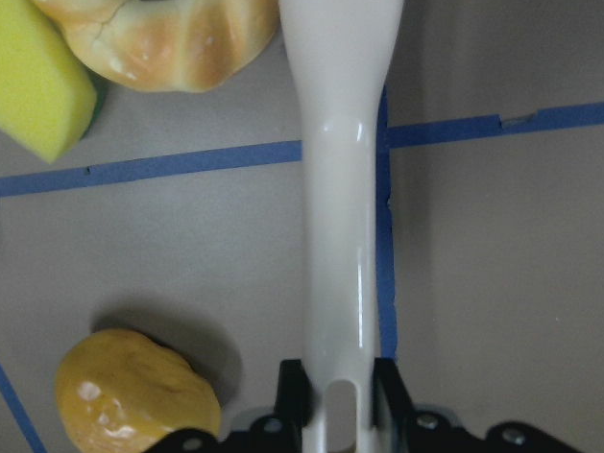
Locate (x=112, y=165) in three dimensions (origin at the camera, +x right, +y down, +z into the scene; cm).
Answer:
(-9.0, -2.9, 21.3)

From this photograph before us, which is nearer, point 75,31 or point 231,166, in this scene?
point 75,31

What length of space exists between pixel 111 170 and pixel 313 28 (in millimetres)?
132

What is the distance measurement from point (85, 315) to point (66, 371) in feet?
0.125

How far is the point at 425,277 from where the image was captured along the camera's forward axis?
0.766 feet

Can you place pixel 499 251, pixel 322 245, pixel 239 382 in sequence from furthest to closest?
pixel 239 382, pixel 499 251, pixel 322 245

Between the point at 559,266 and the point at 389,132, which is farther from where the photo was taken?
the point at 559,266

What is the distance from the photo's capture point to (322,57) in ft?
0.419

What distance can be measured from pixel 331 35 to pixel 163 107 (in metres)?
0.103

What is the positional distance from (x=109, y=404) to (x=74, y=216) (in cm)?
9.4

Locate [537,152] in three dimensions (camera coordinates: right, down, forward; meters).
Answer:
(0.108, -0.034, 0.203)

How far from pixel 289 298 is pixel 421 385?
3.88 inches

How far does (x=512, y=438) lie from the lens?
0.104m

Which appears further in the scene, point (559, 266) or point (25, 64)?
point (559, 266)

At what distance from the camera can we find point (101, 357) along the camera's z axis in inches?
8.85

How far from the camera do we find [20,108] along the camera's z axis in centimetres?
17.8

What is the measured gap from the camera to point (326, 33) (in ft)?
0.414

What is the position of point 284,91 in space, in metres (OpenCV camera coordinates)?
(-0.008, -0.059, 0.196)

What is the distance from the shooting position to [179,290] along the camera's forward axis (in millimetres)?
242

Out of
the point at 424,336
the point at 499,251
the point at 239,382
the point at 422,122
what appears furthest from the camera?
the point at 239,382

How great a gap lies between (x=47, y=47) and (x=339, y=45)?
119mm

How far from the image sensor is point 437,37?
185 mm

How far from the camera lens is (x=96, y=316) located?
0.825 ft
